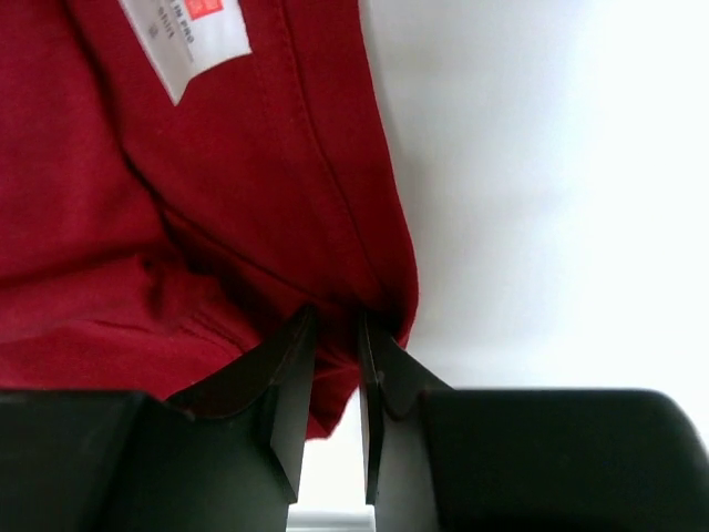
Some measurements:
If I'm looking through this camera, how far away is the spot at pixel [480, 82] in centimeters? 9.9 centimetres
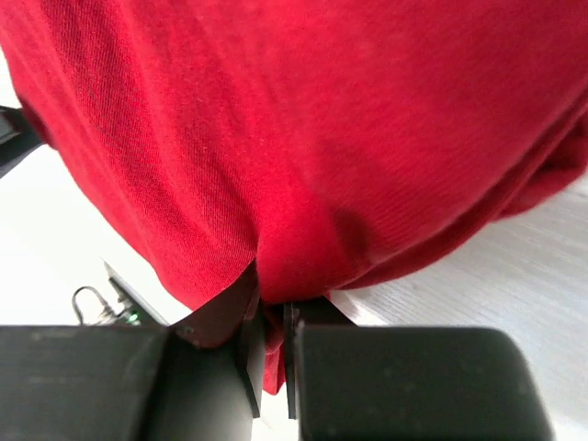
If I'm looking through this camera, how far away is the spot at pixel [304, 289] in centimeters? 10.0 centimetres
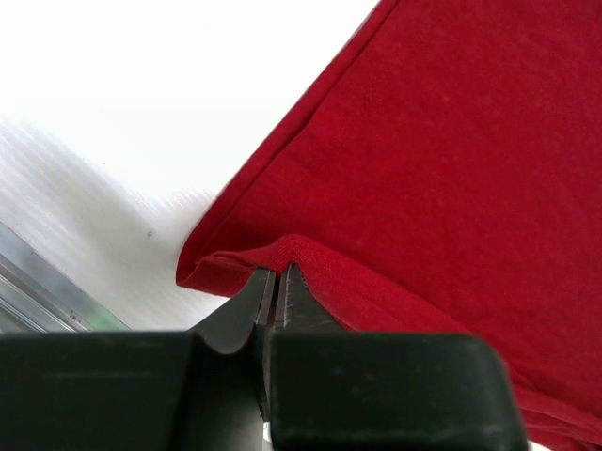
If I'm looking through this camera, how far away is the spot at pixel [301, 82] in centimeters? 18.4 centimetres
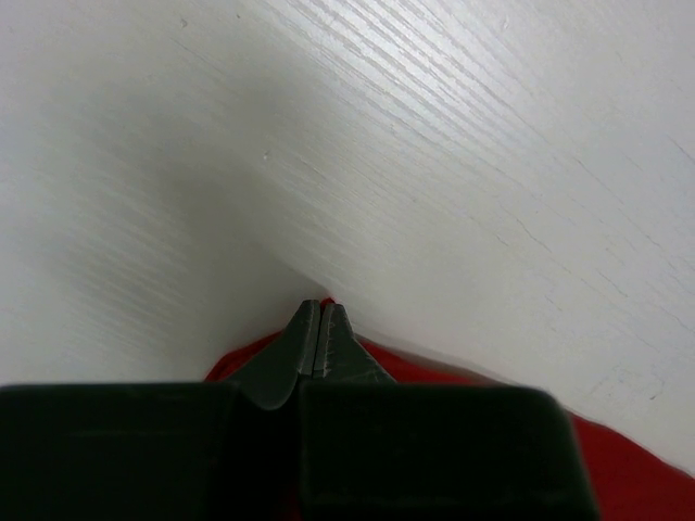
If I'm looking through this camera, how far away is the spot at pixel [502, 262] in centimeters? 15.7 centimetres
